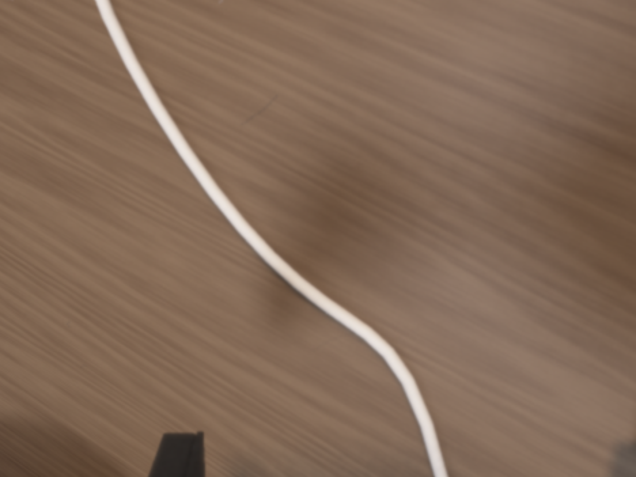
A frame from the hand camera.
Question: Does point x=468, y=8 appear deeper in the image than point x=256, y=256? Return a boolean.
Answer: false

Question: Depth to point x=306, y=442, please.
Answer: approximately 18.0 cm

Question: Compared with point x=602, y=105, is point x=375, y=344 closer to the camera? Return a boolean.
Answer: false

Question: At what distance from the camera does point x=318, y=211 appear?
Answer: approximately 15.1 cm

